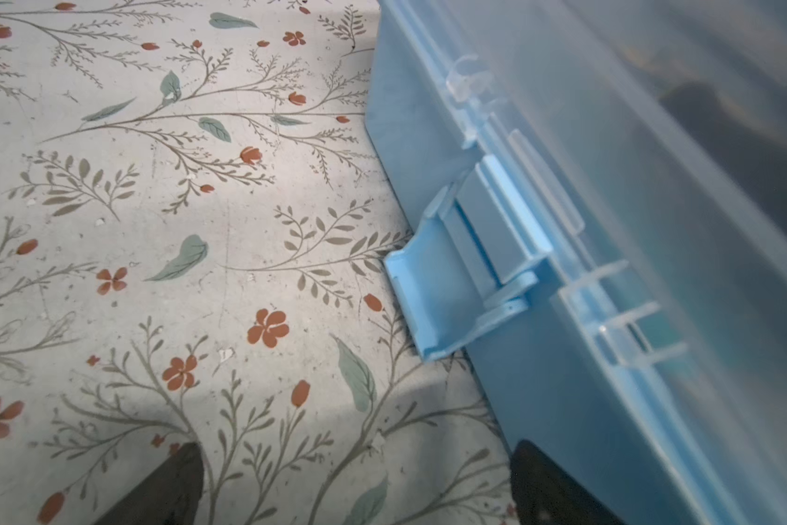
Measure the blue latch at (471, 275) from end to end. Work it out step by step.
Real span ≈ 4.8 cm
Edge pixels: (428, 206), (501, 324)
Span in the image = √((501 − 428)² + (324 − 206)²) = 139 px
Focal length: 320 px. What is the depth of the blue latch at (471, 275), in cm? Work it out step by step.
Depth = focal length × real span ÷ span in the image = 320 × 4.8 ÷ 139 = 11.1 cm
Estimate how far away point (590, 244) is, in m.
0.078
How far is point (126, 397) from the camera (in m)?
0.116
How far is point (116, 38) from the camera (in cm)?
19.6
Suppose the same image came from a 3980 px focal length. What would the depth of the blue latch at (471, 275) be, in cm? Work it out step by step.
Depth = focal length × real span ÷ span in the image = 3980 × 4.8 ÷ 139 = 137.4 cm
